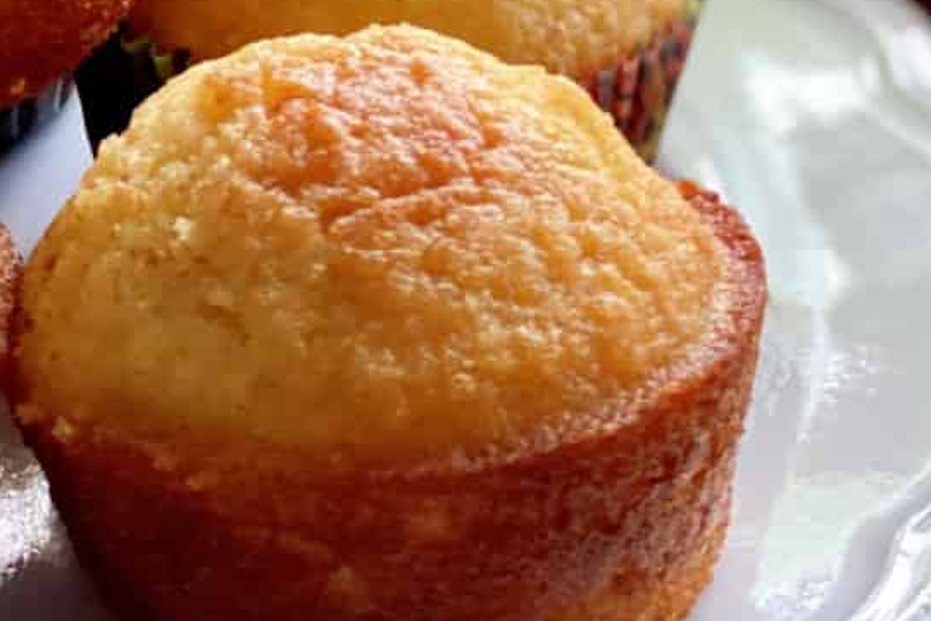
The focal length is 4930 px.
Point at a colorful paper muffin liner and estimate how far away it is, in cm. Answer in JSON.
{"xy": [611, 85], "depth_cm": 55.1}
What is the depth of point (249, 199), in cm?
50.7
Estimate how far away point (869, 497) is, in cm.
52.3
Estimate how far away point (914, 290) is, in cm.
55.1
